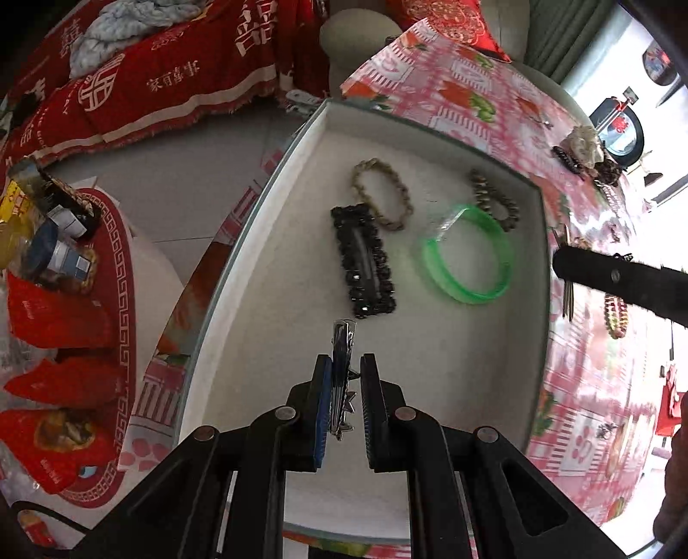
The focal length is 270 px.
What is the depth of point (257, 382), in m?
0.146
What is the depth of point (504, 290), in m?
0.171
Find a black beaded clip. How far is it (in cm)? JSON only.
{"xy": [364, 257], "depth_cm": 16.5}
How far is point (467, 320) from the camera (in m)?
0.170
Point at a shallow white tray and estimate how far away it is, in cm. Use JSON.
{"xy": [467, 365], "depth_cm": 16.2}
